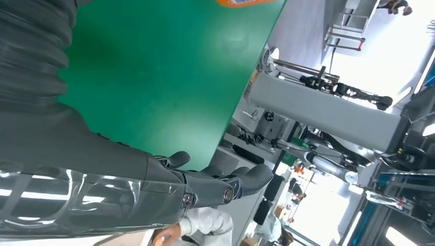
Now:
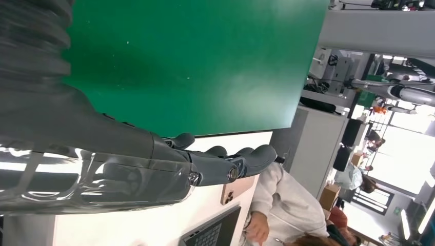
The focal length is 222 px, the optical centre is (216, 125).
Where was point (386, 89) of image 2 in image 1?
[303, 154]
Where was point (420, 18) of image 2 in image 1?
[331, 101]
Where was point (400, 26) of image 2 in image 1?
[317, 103]
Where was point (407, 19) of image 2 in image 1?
[322, 99]
